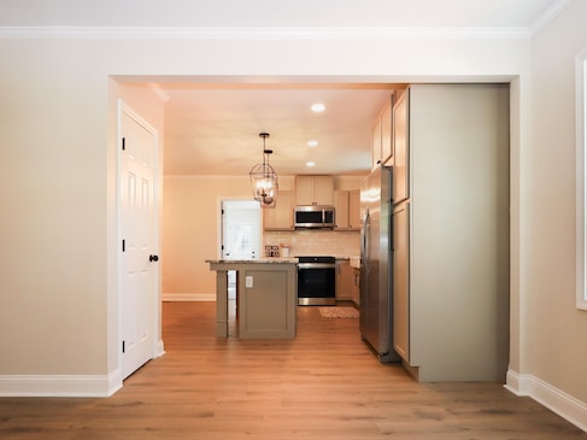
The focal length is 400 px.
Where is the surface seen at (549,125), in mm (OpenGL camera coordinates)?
(1666, 610, -2542)

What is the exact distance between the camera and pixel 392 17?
8.70 ft

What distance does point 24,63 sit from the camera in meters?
2.89

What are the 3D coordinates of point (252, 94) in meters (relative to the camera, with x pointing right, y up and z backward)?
(-0.39, 1.19, -3.86)

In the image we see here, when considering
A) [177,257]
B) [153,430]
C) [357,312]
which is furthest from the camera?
[177,257]

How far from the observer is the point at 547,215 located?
253cm

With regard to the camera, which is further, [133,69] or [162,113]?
[162,113]

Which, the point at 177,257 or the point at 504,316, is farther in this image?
the point at 177,257

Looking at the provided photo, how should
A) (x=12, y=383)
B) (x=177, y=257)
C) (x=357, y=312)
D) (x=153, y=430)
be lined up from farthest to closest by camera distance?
(x=177, y=257), (x=357, y=312), (x=12, y=383), (x=153, y=430)

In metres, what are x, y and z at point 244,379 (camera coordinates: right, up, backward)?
(-0.39, -1.26, -3.09)

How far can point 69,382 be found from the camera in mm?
2779

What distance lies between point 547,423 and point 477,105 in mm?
2209

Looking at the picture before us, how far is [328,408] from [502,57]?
2694 millimetres

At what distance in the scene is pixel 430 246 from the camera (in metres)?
2.98

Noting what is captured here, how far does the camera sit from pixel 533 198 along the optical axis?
2684mm

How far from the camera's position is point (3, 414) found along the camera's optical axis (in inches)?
97.8

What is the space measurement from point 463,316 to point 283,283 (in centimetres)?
215

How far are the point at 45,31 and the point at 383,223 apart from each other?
9.69 feet

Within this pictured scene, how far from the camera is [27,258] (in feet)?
9.27

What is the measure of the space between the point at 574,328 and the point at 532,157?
3.82 ft

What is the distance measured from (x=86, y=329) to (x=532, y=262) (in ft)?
10.3

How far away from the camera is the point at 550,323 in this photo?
8.19 feet
